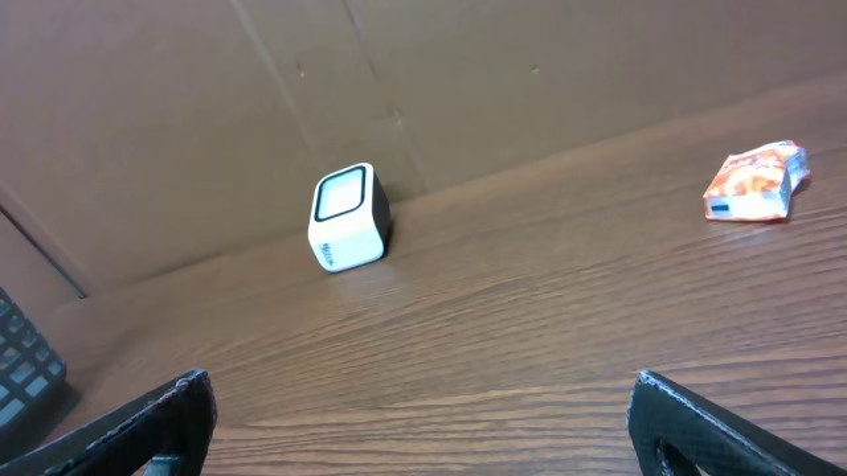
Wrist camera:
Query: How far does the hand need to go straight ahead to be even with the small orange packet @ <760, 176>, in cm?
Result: 24.5
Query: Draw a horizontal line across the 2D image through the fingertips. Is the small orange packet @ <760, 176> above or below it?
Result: above
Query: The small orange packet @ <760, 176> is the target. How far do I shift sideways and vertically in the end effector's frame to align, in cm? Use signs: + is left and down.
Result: [-25.9, 2.2]
